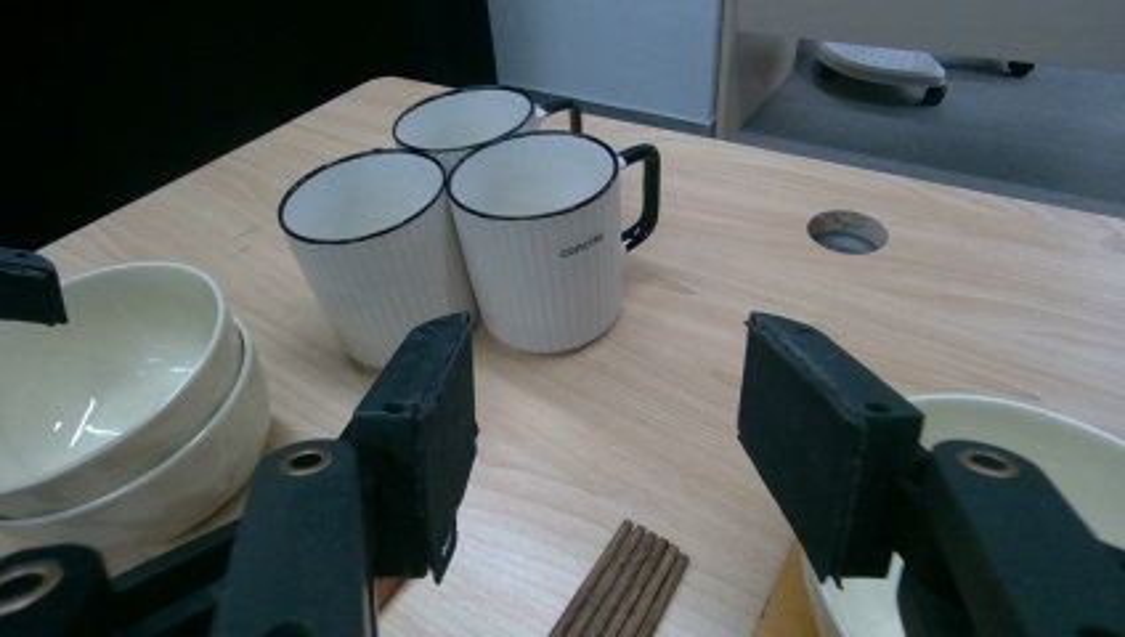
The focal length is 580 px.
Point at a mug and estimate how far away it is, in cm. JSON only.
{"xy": [531, 184], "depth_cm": 32.8}
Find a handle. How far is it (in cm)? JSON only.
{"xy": [643, 152], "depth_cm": 32.2}
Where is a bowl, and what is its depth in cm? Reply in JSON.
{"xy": [118, 378], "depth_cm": 28.1}
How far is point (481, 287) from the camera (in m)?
0.309
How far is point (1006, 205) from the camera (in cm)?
38.3
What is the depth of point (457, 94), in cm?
37.8
